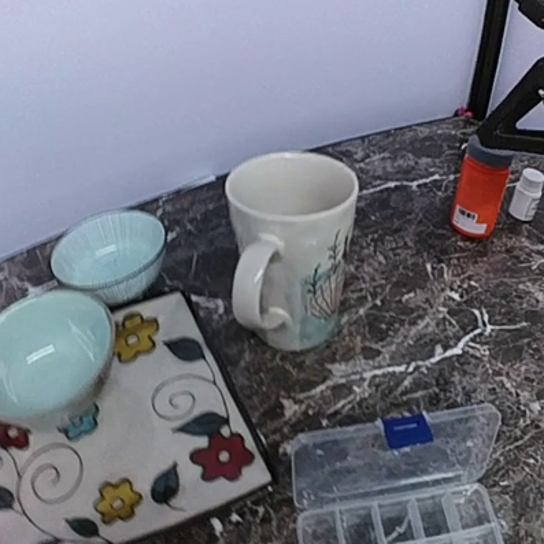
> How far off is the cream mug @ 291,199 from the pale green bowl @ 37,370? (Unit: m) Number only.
0.241
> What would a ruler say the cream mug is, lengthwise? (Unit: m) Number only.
0.157
